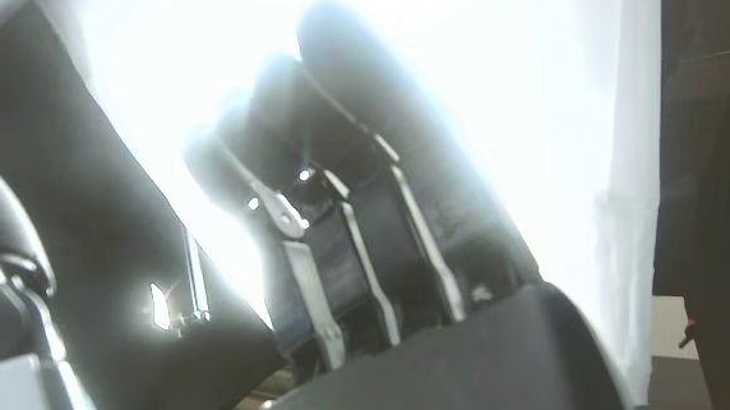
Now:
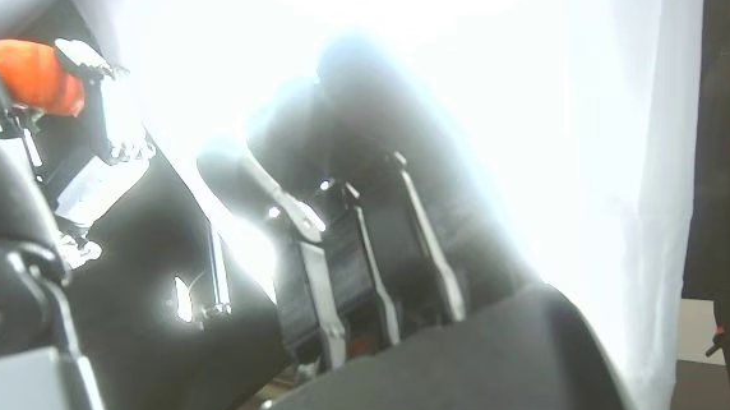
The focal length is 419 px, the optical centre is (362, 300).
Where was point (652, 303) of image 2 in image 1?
[626, 292]
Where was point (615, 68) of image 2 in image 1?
[581, 61]
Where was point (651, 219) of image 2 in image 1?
[621, 208]
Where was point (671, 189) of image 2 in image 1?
[639, 179]
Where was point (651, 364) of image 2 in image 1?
[628, 353]
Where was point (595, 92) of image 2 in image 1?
[562, 85]
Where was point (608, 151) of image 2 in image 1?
[577, 143]
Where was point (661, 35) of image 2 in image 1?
[623, 28]
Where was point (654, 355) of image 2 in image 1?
[629, 343]
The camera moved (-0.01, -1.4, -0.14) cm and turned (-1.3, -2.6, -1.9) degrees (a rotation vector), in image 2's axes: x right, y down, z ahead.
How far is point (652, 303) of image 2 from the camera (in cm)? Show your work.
In image 1: (626, 292)
Lens distortion: small
Without the rotation = (626, 292) rotated by (1.3, 2.6, 1.9) degrees = (654, 291)
Disparity in y = 291 - 303 = -12 px
Pixels from centre = 291 - 300 = -9 px
Depth = (focal length * move down - pixels from centre * move ahead) / disparity = (419 * (-1.4) - (-9) * (-0.14)) / (-12) = (-586.6 - 1.26) / (-12) = -587.86 / (-12) = 49.0 cm
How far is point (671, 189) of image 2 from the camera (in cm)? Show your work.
In image 1: (639, 179)
Lens distortion: small
Without the rotation = (639, 179) rotated by (1.3, 2.6, 1.9) degrees = (673, 174)
Disparity in y = 174 - 189 = -15 px
Pixels from centre = 174 - 300 = -126 px
Depth = (focal length * move down - pixels from centre * move ahead) / disparity = (419 * (-1.4) - (-126) * (-0.14)) / (-15) = (-586.6 - 17.64) / (-15) = -604.24 / (-15) = 40.3 cm
